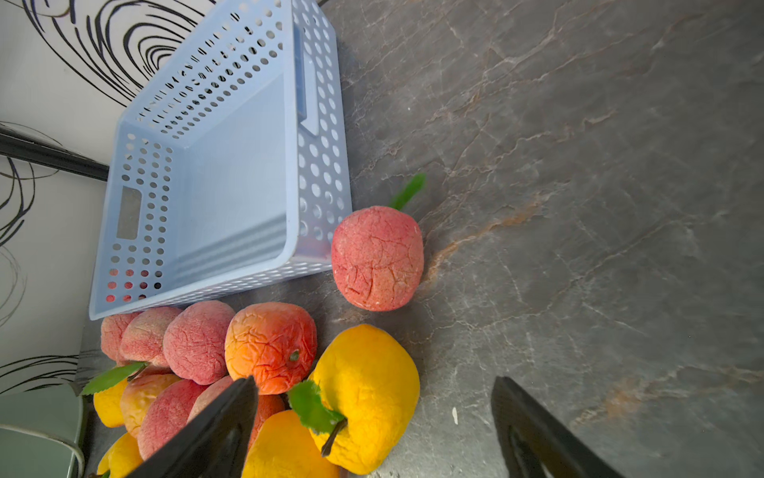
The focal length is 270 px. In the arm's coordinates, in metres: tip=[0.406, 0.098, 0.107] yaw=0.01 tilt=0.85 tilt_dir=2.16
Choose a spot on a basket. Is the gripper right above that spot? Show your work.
Basket: pixel (227, 206)
Going straight down, the gripper lands at: (453, 349)
Error right in the image ≈ -0.274 m
Error up in the image ≈ 0.135 m
Image right, in the arm's axes = (cos(yaw), sin(yaw)) = (cos(0.01), sin(0.01)) = (1.000, 0.010)
Image up, in the arm's axes = (-sin(yaw), cos(yaw)) = (-0.010, 1.000)
Move = error right * image right + error up * image up = -0.274 * (1.000, 0.010) + 0.135 * (-0.010, 1.000) = (-0.275, 0.132) m
Target = tip + move = (0.406, 0.098) + (-0.275, 0.132) = (0.131, 0.230) m
Length of the move = sqrt((-0.275)^2 + 0.132^2) = 0.305 m
Lined up (within 0.02 m)? 0.305 >= 0.02, so no
